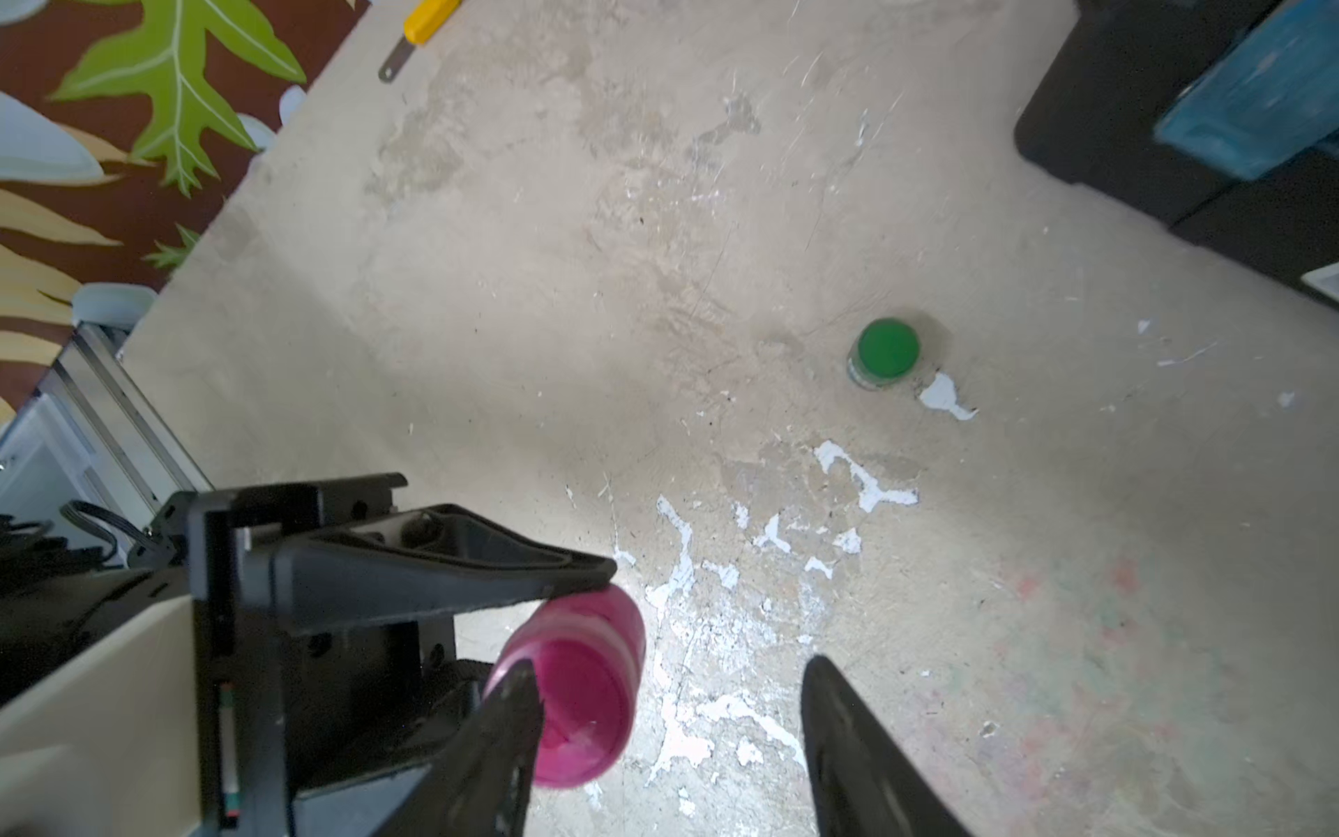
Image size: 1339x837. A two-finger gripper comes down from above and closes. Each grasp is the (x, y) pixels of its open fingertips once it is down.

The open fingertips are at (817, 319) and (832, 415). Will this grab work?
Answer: No

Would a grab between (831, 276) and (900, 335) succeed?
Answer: No

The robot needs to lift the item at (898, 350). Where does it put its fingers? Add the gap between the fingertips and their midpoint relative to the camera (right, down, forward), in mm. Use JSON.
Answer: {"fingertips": [[839, 335], [914, 394]], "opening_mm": 54, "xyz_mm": [125, -30, 282]}

